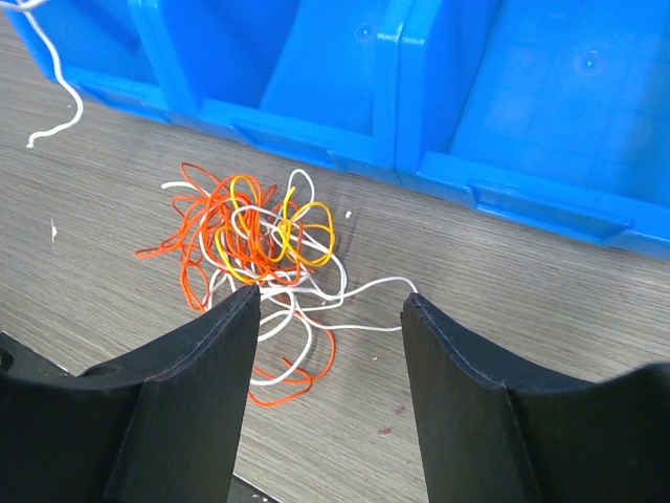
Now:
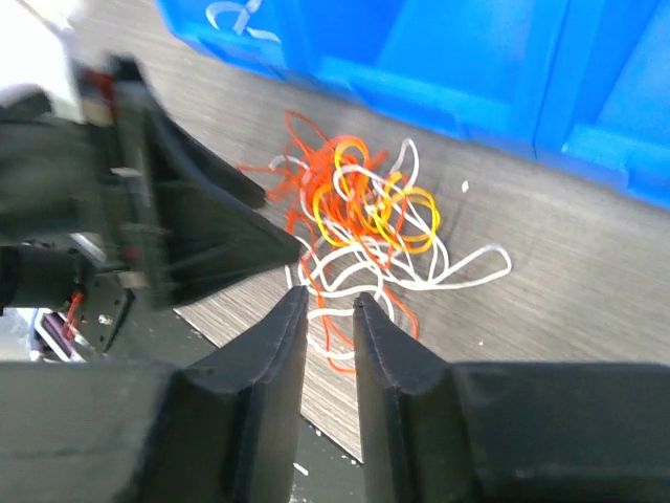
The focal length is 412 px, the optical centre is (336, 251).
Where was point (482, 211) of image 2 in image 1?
[365, 234]
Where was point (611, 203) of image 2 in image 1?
[470, 219]
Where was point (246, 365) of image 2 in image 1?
on the gripper
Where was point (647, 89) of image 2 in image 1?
[484, 123]
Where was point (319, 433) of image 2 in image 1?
hidden
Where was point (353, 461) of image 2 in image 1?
[266, 498]
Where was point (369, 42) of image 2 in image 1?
[250, 87]
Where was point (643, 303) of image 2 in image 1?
[503, 302]
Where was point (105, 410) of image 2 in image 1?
on the gripper
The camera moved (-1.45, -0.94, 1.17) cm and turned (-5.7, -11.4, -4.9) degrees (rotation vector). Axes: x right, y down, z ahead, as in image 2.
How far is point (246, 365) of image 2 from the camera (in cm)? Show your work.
Match in image 1: it moves with the camera, so can't triangulate
Depth ≈ 8.0 cm
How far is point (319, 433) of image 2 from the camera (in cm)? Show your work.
Match in image 1: hidden, so can't triangulate
Depth ≈ 28.2 cm
